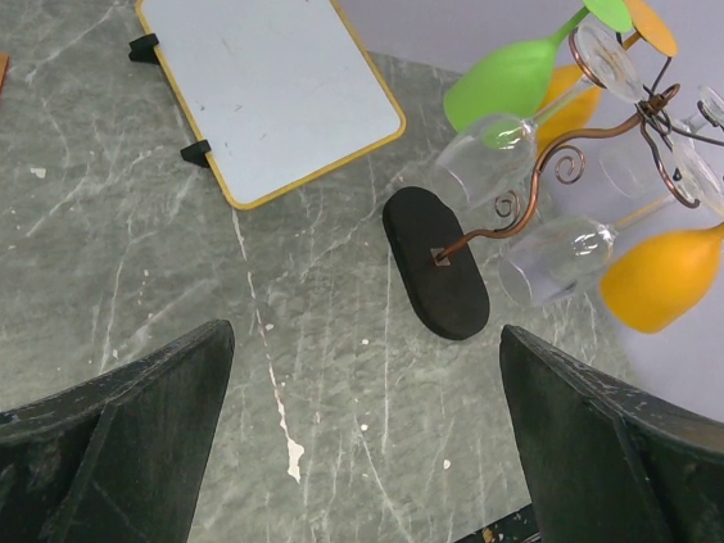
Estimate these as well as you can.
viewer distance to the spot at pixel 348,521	0.47 m.
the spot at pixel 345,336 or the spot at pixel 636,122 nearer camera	The spot at pixel 636,122.
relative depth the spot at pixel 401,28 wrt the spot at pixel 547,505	0.69 m.
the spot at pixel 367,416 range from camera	0.52 m.
